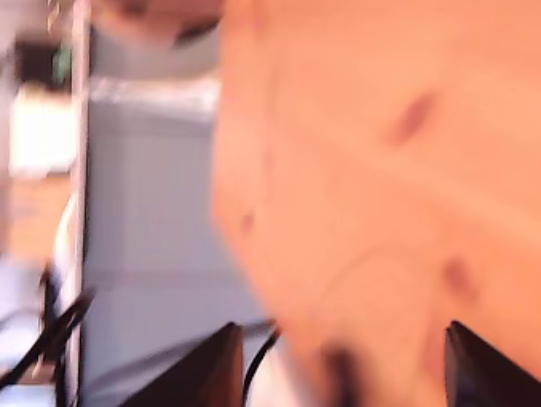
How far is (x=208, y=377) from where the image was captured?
108 mm

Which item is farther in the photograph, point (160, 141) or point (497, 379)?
point (160, 141)

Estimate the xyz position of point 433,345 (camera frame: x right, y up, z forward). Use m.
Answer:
(0.073, -0.064, 0.321)

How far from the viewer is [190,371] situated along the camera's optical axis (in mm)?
111

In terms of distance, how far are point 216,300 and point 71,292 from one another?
40.7 cm

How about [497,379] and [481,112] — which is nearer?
[497,379]

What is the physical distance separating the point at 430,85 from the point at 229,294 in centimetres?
187.4

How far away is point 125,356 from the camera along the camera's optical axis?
7.112ft

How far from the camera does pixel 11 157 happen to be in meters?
2.24

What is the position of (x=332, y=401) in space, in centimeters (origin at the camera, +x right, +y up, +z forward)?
(3.9, -12.2, 44.6)

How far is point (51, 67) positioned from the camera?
2233 millimetres

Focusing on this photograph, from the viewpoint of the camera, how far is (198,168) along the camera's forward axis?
2032mm

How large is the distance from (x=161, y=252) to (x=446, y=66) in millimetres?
1827

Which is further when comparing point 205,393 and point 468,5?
point 468,5

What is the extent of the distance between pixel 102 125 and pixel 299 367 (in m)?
1.55

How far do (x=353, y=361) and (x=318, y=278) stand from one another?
78mm

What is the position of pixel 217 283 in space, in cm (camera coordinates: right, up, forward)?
(-15.4, -23.5, 214.7)

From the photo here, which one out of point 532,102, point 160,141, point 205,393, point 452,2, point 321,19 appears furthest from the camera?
point 160,141

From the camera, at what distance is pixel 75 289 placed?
206.6 centimetres

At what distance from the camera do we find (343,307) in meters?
0.43

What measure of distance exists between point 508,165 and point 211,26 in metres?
0.85

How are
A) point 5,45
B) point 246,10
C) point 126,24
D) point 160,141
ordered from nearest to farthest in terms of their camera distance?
point 246,10, point 126,24, point 160,141, point 5,45

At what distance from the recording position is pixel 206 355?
0.385 ft
